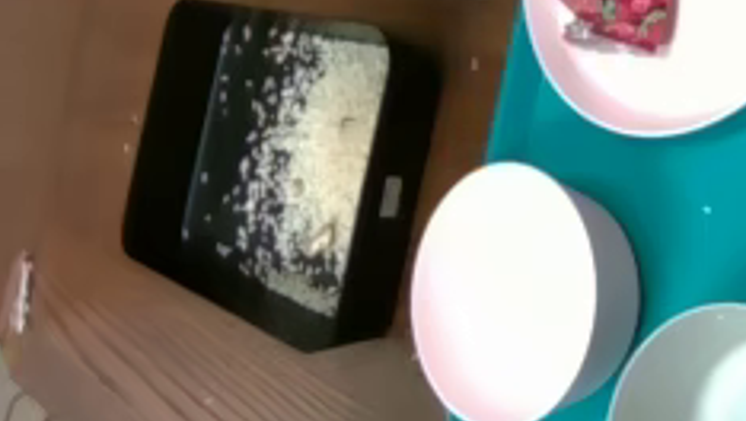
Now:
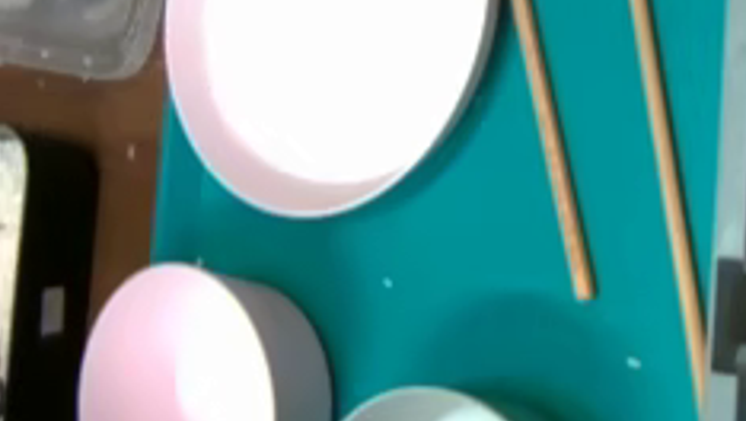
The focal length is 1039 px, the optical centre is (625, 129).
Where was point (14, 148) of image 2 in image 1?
[372, 49]
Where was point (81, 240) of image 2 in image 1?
[419, 139]
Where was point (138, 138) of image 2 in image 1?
[482, 52]
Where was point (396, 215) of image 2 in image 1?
[723, 145]
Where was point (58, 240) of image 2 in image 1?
[405, 135]
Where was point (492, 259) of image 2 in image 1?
out of view
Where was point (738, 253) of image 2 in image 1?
out of view
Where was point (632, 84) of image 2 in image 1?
out of view
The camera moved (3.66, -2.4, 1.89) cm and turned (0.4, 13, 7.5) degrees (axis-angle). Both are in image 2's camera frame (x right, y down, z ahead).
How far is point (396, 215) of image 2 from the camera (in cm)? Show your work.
Match in image 1: (723, 145)
Lens distortion: small
With the camera's turn undone = (723, 145) rotated by (-0.4, -13, -7.5) degrees = (489, 155)
Parallax in x = 489 - 396 = 93 px
Pixels from centre = 489 - 625 = -136 px
Depth = (focal length * move right - pixels from centre * move ahead) / parallax = (1039 * 3.66 - (-136) * 1.89) / 93 = (3802.74 - (-257.04)) / 93 = 4059.78 / 93 = 43.7 cm
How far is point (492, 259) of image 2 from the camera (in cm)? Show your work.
Match in image 1: out of view, so can't triangulate
Estimated depth: about 41.0 cm
